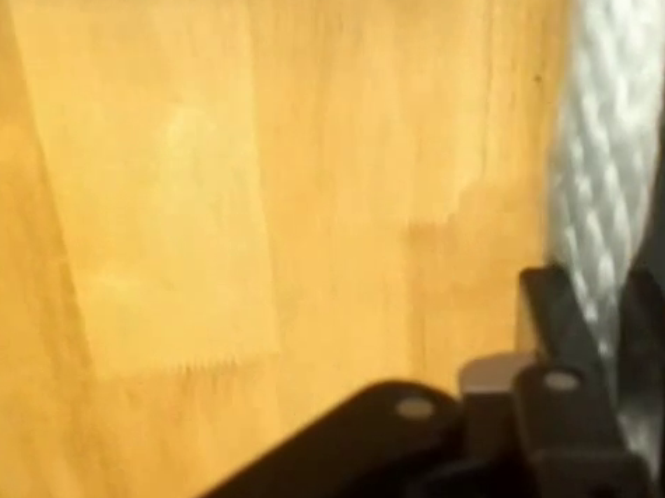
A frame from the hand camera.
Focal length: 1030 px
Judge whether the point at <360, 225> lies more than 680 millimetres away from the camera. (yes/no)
No.
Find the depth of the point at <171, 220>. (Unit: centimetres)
39.7 centimetres.
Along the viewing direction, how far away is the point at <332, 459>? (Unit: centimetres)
11.0 centimetres.
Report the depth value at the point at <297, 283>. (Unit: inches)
16.6 inches.
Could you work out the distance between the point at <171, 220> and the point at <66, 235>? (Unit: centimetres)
4.0 centimetres.
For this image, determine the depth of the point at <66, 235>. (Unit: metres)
0.398 metres.
